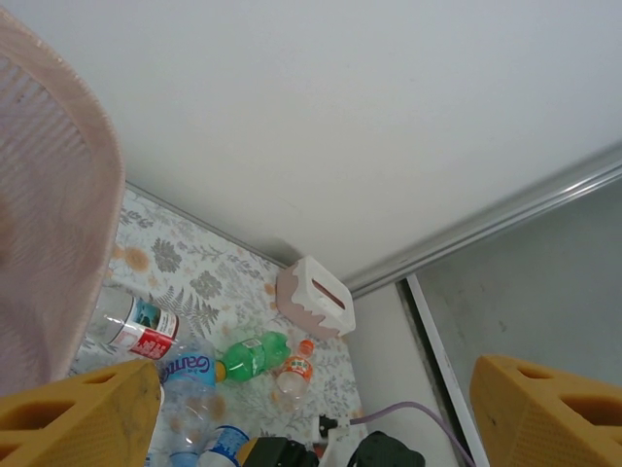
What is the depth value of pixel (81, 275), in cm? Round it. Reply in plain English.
Seen from the camera, pixel (81, 275) lies at a depth of 18 cm.

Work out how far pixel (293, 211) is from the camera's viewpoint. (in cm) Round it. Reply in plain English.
The z-distance from the camera to pixel (293, 211) is 85 cm.

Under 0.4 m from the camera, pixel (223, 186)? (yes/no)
no

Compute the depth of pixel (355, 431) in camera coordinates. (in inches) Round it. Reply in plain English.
The camera is separated from pixel (355, 431) by 33 in.

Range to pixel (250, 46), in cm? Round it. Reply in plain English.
In camera coordinates, pixel (250, 46) has a depth of 53 cm.

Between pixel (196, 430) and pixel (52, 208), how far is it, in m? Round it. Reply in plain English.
A straight line from pixel (52, 208) to pixel (196, 430) would be 0.40 m long.

